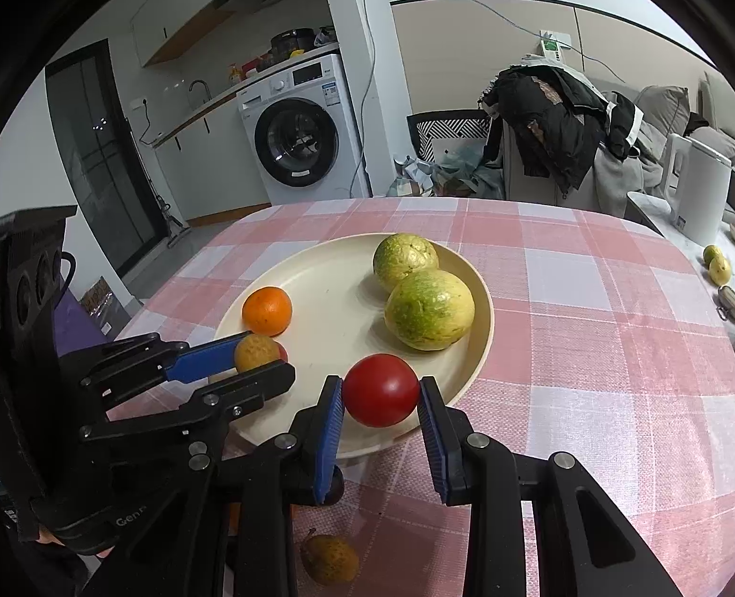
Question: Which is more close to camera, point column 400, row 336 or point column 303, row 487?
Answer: Point column 303, row 487 sits closer.

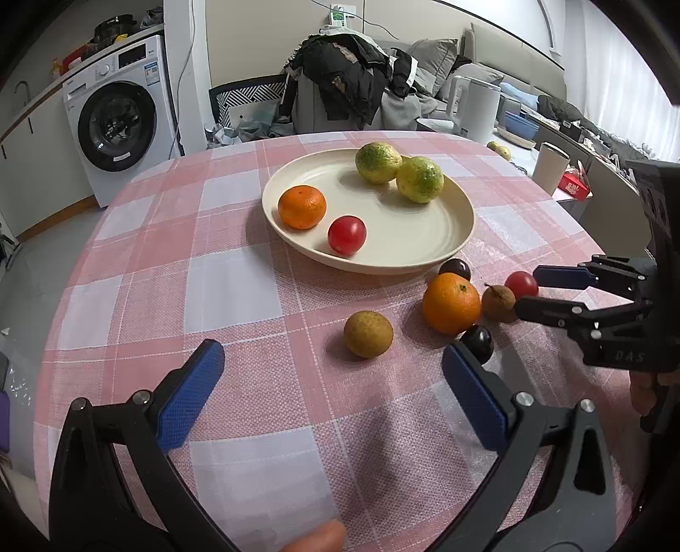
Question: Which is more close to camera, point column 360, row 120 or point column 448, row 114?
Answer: Point column 448, row 114 sits closer.

